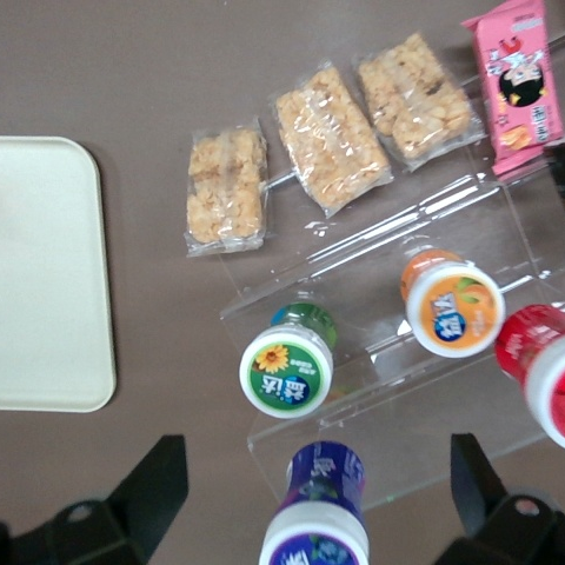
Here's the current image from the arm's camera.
(1) From the camera's view, does the blue-lidded bottle seen at column 320, row 512 sit to the right or to the left of the orange bottle seen at column 452, row 303?
Solution: left
(2) is the cream tray seen at column 28, row 272 on the right or left of the robot hand in this shot?
Solution: left
(3) Answer left or right: which side of the green gum seen at column 288, row 366 is the hand on in the photo?
Solution: right
(4) quick depth q: does the orange bottle seen at column 452, row 303 need to go farther from the cam or closer to the cam to get to the cream tray seen at column 28, row 272?
Solution: farther
(5) The blue-lidded bottle seen at column 320, row 512 doesn't move, so does the cream tray seen at column 28, row 272 have to travel farther from the camera or closer to the camera to get to it?
Solution: closer
(6) If the gripper picked up the cream tray seen at column 28, row 272, would it bring it closer to the camera or farther from the camera to place it at the green gum seen at column 288, row 366?
Solution: closer
